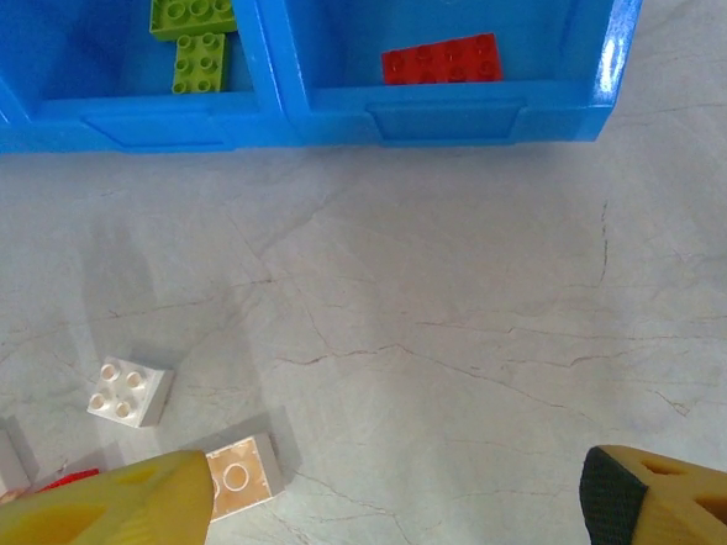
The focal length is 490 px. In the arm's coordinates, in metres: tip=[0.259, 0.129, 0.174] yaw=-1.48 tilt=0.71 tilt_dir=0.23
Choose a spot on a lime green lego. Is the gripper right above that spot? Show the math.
Lime green lego: pixel (201, 56)
Going straight down, the gripper lands at: (432, 435)
Offset right in the image ≈ -0.136 m
Offset up in the image ≈ 0.227 m
Image right, in the arm's axes = (cos(yaw), sin(yaw)) = (cos(-1.48), sin(-1.48)) = (0.091, -0.996)
Image up, in the arm's axes = (-sin(yaw), cos(yaw)) = (0.996, 0.091)
Move = offset right · image right + offset up · image up = -0.136 · (0.091, -0.996) + 0.227 · (0.996, 0.091) = (0.214, 0.156) m
Target = tip + move = (0.259, 0.129) + (0.214, 0.156) = (0.473, 0.285) m
Length of the move = √(0.214² + 0.156²) = 0.265 m
Lined up (within 0.02 m)? 0.265 ≥ 0.02, so no
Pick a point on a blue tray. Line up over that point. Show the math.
Blue tray: pixel (87, 75)
Going straight down, the gripper lands at: (432, 435)
Offset right in the image ≈ -0.200 m
Offset up in the image ≈ 0.210 m
Image right, in the arm's axes = (cos(yaw), sin(yaw)) = (cos(-1.48), sin(-1.48)) = (0.091, -0.996)
Image up, in the arm's axes = (-sin(yaw), cos(yaw)) = (0.996, 0.091)
Move = offset right · image right + offset up · image up = -0.200 · (0.091, -0.996) + 0.210 · (0.996, 0.091) = (0.191, 0.218) m
Target = tip + move = (0.259, 0.129) + (0.191, 0.218) = (0.450, 0.347) m
Length of the move = √(0.191² + 0.218²) = 0.290 m
Lined up already (within 0.02 m)? 0.290 ≥ 0.02, so no
